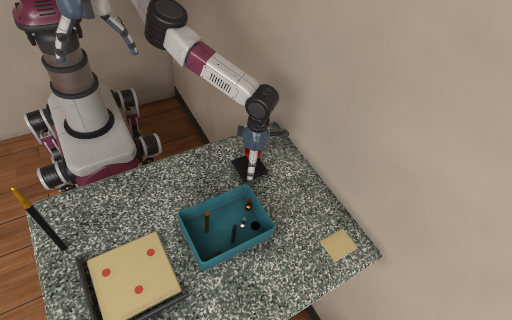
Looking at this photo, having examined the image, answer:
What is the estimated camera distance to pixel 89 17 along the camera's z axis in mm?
598

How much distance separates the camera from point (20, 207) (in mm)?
1659

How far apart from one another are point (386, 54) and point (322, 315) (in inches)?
46.05

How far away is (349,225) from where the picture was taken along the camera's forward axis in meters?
0.963

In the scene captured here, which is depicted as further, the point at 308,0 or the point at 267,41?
the point at 267,41

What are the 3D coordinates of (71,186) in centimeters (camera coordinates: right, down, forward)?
(-85.4, 12.3, 146.6)

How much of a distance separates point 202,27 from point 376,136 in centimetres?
106.2

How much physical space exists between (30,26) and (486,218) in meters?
1.249

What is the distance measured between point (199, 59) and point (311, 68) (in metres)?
0.334

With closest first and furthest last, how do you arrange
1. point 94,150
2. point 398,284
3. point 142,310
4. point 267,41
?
point 142,310
point 398,284
point 267,41
point 94,150

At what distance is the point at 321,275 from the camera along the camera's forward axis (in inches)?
33.72

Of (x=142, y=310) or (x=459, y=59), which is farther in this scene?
(x=142, y=310)

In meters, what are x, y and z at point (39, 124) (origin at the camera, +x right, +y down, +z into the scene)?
(-0.967, -0.159, 1.415)

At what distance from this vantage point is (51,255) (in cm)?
79.3

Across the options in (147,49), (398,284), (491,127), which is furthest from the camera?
(147,49)

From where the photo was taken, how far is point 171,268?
803 mm

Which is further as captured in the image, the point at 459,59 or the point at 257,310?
the point at 257,310

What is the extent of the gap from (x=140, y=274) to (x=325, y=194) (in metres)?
0.588

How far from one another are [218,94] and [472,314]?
4.291ft

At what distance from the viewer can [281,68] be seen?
3.440 ft

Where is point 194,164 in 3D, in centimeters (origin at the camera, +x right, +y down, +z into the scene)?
(-19.9, 1.5, 102.3)

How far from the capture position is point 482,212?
24.42 inches

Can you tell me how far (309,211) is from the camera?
974 millimetres
